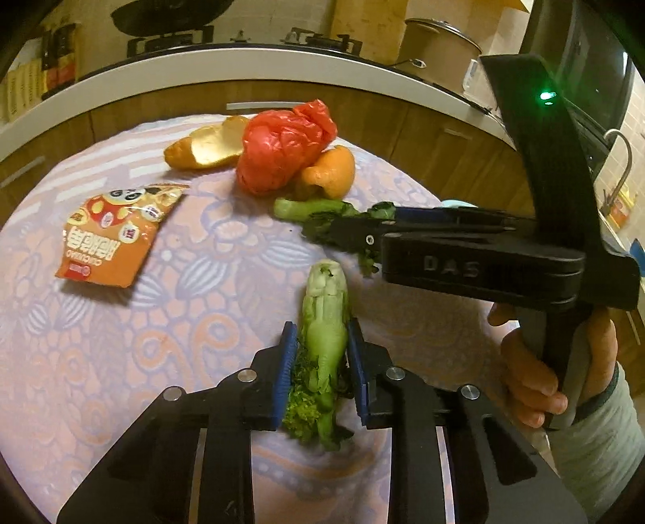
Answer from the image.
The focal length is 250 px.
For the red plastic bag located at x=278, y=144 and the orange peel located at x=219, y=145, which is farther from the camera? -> The orange peel
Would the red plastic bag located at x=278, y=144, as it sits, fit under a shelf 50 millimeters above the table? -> No
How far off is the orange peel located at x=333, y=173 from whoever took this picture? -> 174 millimeters
